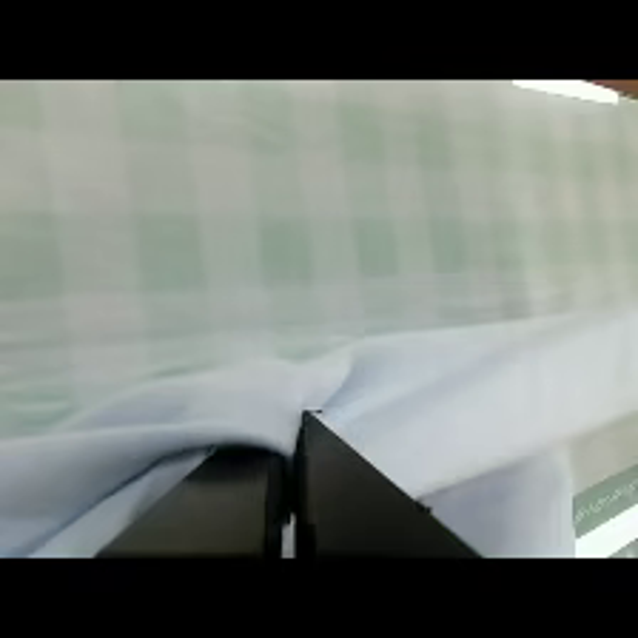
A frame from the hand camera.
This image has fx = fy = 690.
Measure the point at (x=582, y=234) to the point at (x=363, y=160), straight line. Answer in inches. 11.1
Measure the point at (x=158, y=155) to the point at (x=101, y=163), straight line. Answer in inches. 1.3
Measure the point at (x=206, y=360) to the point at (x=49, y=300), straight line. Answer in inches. 3.4
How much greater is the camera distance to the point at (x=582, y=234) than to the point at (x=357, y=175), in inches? 7.2
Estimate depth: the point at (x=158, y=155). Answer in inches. 14.0
